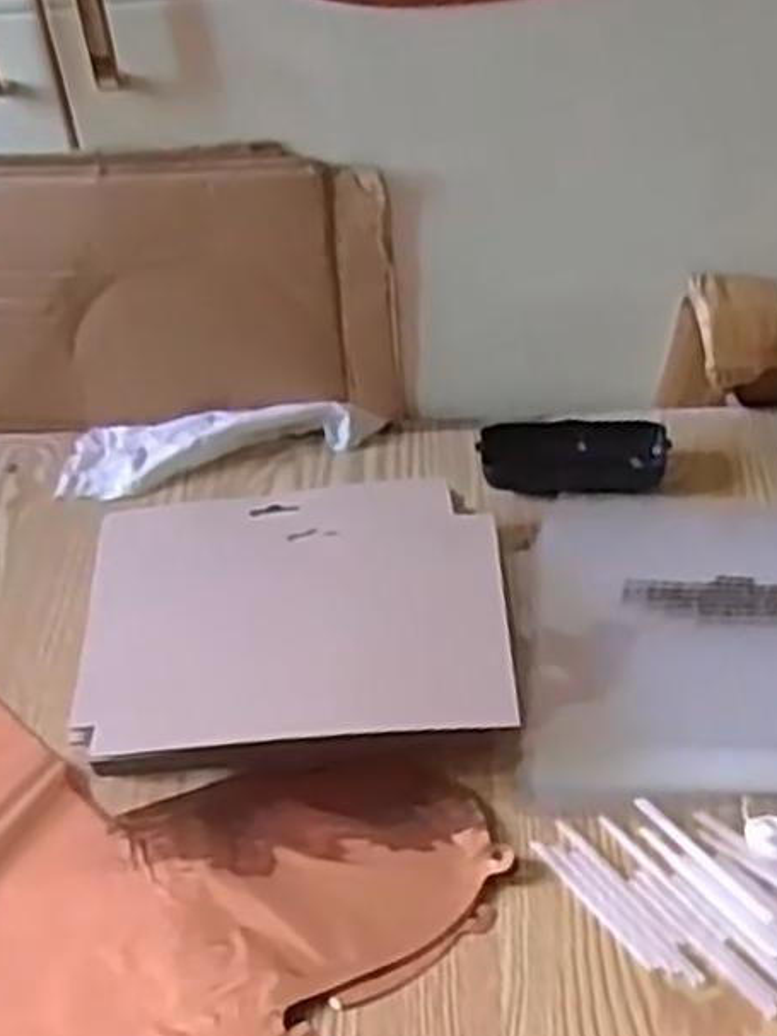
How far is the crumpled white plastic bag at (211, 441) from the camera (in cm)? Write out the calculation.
Edges: (62, 471), (386, 425)
Actual span ≈ 20.3 cm
Apparent span = √((386 − 62)² + (471 − 425)²) = 327 px
Focal length ≈ 1270 px
Distance = focal length × actual span / apparent span = 1270 × 20.3 / 327 = 78.8 cm
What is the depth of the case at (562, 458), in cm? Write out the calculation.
Edges: (480, 459), (669, 454)
Actual span ≈ 11.4 cm
Apparent span = √((669 − 480)² + (459 − 454)²) = 189 px
Distance = focal length × actual span / apparent span = 1270 × 11.4 / 189 = 76.6 cm
